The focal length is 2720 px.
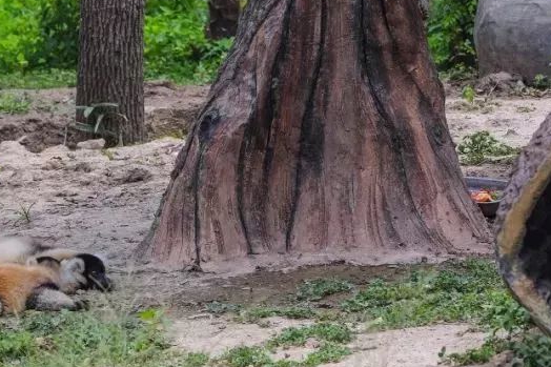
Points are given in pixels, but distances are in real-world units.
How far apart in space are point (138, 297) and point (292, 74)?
2.32 m

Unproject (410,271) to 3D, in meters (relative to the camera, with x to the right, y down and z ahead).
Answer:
(0.55, 0.36, 11.15)

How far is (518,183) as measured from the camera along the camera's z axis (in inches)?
285

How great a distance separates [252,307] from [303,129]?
1701mm

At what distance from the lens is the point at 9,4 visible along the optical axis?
3073 cm

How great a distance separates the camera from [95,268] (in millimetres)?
11177

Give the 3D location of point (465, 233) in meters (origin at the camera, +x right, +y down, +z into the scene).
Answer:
(0.84, 0.22, 12.05)

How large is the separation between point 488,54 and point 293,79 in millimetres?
10496

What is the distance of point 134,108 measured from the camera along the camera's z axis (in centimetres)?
1922

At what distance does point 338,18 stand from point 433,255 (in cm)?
111

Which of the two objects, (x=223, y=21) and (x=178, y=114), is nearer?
(x=178, y=114)

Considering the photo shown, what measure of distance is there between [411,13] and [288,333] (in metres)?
2.89

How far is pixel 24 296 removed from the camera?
432 inches

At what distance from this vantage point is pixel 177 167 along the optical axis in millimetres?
12170

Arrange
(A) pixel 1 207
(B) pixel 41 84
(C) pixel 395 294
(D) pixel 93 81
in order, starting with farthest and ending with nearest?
(B) pixel 41 84 > (D) pixel 93 81 > (A) pixel 1 207 > (C) pixel 395 294

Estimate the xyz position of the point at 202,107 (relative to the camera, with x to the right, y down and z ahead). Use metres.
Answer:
(-0.33, -0.34, 12.32)

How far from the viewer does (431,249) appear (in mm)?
11772

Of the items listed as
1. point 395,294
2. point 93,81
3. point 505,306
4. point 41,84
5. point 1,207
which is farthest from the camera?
point 41,84

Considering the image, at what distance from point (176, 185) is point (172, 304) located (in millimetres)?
1441

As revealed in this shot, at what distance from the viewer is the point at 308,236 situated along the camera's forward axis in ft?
39.0

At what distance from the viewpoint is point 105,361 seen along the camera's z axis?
7.24 metres

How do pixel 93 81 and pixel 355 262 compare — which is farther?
pixel 93 81

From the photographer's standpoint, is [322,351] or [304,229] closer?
[322,351]
